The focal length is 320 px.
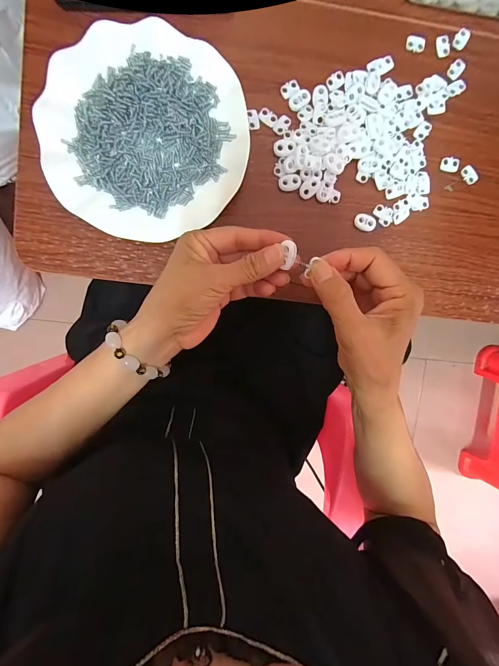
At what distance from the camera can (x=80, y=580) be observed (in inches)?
10.60

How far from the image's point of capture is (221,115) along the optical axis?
0.30m

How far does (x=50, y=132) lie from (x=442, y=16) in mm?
396

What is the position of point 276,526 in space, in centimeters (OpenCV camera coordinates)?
(3.3, 23.5, 38.4)

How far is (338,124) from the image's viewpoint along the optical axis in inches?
12.28

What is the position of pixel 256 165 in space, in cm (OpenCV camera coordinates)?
(0.7, -16.9, 31.8)

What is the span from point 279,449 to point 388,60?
1.478ft

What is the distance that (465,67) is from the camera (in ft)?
1.04

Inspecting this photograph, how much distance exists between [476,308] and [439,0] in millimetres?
306

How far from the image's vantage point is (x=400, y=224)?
331mm

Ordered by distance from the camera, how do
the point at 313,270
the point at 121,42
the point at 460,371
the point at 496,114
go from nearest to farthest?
the point at 313,270 → the point at 121,42 → the point at 496,114 → the point at 460,371

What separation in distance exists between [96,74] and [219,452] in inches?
16.17

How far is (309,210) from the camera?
1.077ft

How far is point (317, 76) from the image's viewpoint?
0.31 meters

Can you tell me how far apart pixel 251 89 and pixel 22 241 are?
272 mm

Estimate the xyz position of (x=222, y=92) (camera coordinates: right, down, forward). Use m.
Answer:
(-0.025, -0.224, 0.294)

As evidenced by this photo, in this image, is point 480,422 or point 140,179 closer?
point 140,179

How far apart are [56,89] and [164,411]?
1.064 ft

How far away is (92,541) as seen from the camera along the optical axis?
282mm

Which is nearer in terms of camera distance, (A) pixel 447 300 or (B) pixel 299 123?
(B) pixel 299 123

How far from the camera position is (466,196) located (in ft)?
1.10

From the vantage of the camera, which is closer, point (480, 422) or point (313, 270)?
point (313, 270)

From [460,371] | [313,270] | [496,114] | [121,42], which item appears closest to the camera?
[313,270]
